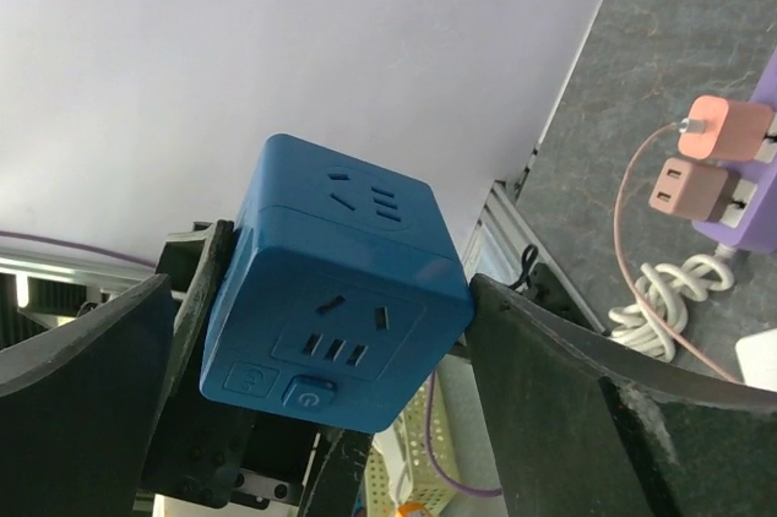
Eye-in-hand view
the blue cube socket distance (gripper tips)	2.0 cm.
